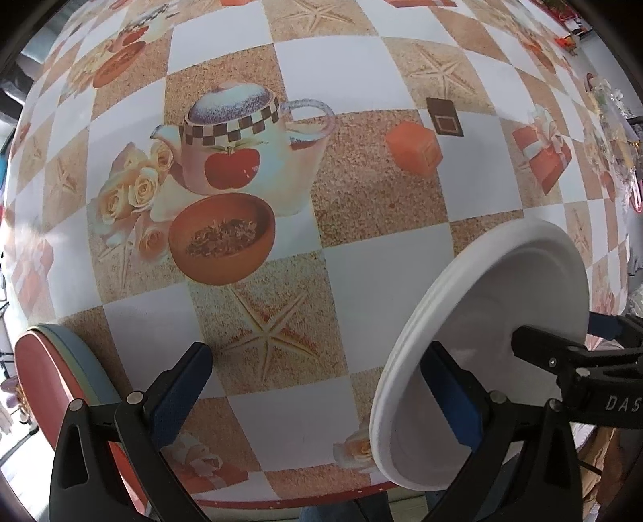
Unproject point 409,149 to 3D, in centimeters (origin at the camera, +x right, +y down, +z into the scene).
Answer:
(4.4, -5.8, 10.0)

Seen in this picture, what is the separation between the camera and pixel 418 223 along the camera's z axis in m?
0.105

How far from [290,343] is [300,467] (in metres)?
0.091

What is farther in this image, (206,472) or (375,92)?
(206,472)

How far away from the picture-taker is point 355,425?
0.387 ft

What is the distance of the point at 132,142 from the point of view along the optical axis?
0.293 feet

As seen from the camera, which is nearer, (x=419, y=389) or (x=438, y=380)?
(x=438, y=380)

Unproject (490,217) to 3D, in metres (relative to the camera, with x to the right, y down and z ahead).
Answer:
(0.093, -0.030, 0.106)

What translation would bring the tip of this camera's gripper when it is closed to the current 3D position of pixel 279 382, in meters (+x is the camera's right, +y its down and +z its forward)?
(-0.018, 0.018, -0.019)

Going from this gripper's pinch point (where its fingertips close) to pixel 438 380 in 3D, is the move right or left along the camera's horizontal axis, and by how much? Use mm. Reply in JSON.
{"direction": "right", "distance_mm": 52}

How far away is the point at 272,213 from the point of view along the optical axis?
0.332ft

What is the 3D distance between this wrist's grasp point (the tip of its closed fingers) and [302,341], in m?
0.023

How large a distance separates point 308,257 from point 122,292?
0.100 m

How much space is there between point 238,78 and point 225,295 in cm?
10.7

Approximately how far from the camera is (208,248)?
0.332 feet

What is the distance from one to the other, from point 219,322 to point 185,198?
0.059m

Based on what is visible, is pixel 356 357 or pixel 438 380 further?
pixel 356 357

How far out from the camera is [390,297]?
0.356ft

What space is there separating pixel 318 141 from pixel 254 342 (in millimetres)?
95

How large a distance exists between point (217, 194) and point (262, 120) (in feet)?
0.130

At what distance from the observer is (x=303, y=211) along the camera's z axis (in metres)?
0.102

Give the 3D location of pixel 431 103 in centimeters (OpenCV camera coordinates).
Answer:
(6.1, -9.0, 9.7)

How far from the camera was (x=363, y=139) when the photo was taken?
9.9cm

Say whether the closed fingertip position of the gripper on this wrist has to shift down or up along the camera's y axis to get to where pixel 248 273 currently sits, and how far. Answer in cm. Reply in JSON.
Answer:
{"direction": "up", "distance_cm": 3.5}

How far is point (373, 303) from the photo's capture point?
10.9 centimetres
